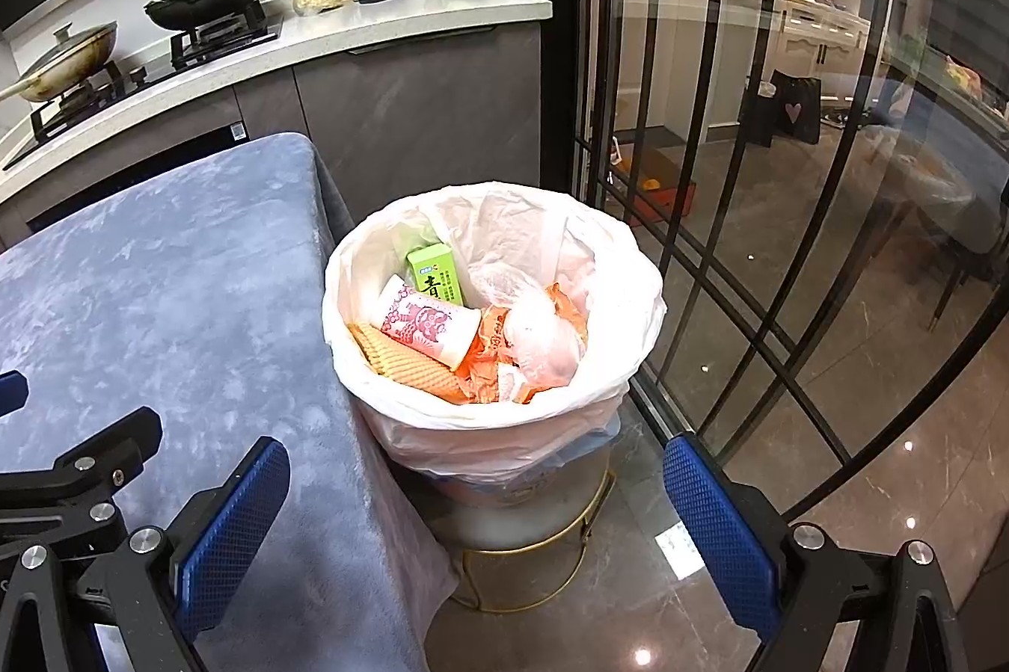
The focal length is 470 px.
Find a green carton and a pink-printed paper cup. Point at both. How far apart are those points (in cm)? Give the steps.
Green carton: at (437, 274), depth ≈ 43.5 cm
Pink-printed paper cup: at (430, 327), depth ≈ 38.1 cm
Gap in the image plane ≈ 4.7 cm
Depth gap = 43.5 - 38.1 = 5.4 cm
Straight-line distance = sqrt(gap in the image plane^2 + depth gap^2) = sqrt(4.7^2 + 5.4^2) = 7.2 cm
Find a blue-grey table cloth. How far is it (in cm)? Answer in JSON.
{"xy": [138, 274], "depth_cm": 37.2}
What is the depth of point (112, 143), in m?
0.66
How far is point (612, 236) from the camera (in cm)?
36.9
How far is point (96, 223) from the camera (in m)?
0.46
